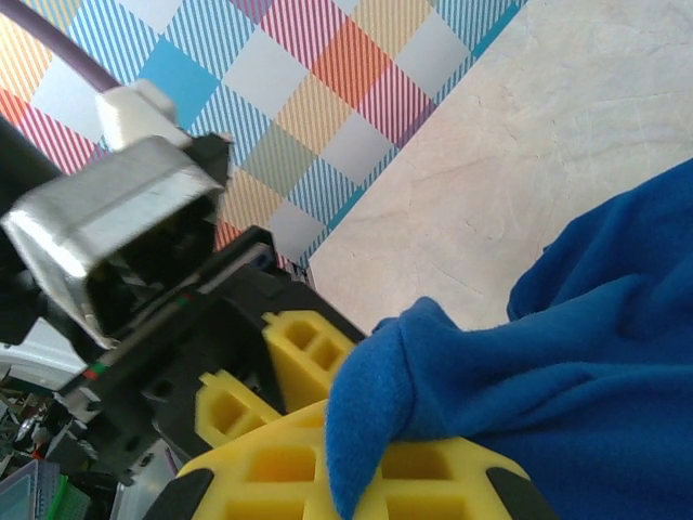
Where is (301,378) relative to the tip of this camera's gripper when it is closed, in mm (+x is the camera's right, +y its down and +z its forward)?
(-15, 4, 50)

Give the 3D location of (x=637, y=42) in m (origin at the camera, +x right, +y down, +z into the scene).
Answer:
(0.259, -0.192, 0.369)

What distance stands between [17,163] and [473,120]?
0.470 metres

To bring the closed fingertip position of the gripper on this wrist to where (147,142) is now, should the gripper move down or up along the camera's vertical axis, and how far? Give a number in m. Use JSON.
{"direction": "up", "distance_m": 0.065}

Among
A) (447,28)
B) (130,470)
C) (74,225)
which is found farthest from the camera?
(447,28)

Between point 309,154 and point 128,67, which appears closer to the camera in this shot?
point 128,67

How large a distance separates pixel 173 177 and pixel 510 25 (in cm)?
59.5

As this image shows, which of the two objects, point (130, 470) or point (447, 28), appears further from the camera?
point (447, 28)

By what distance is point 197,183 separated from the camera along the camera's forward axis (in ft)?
0.352

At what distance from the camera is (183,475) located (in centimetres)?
6.2

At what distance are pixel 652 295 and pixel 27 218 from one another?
272 mm

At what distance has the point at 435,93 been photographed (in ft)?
2.134

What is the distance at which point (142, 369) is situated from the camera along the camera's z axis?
0.135 m

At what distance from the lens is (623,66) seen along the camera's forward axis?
368 mm

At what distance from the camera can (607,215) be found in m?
0.258

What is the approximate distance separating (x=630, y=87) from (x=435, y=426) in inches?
15.67

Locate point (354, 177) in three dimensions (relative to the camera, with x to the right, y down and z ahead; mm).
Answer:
(21, -136, 688)

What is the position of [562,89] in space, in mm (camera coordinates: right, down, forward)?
(217, -169, 413)

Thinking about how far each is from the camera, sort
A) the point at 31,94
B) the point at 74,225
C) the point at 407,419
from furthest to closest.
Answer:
the point at 31,94
the point at 74,225
the point at 407,419

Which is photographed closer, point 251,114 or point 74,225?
point 74,225

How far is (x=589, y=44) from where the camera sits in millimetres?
415

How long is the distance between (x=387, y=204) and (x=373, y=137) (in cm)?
14.8

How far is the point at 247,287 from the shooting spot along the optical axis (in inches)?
6.23

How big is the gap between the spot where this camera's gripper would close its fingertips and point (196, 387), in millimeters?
64

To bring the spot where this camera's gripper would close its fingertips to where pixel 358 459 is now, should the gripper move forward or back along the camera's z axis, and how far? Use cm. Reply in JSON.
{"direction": "back", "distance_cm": 2.9}

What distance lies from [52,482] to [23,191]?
1497 millimetres

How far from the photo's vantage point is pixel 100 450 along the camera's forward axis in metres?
0.137
